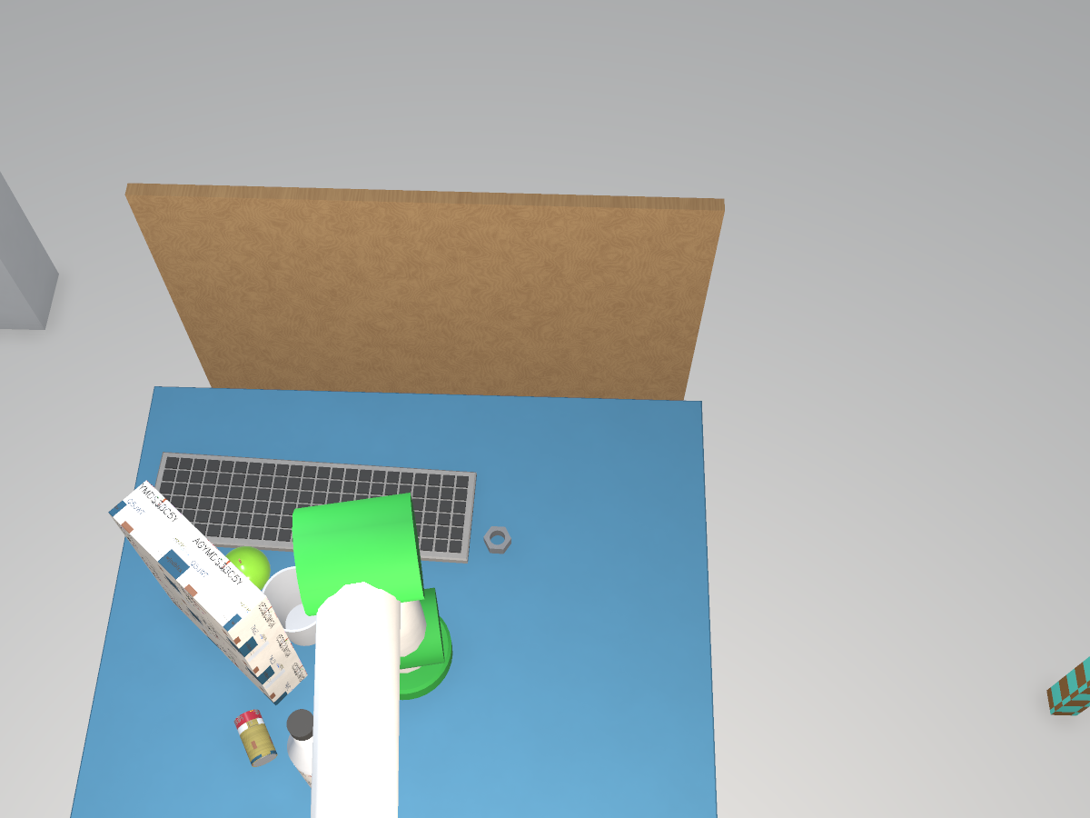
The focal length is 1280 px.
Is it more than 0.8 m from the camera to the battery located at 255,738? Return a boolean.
true
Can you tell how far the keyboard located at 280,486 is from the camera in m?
The distance between the lens and the keyboard located at 280,486 is 1.73 m.
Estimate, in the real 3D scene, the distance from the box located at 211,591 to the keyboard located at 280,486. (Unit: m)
From the box located at 211,591 to the keyboard located at 280,486 it is 0.37 m.
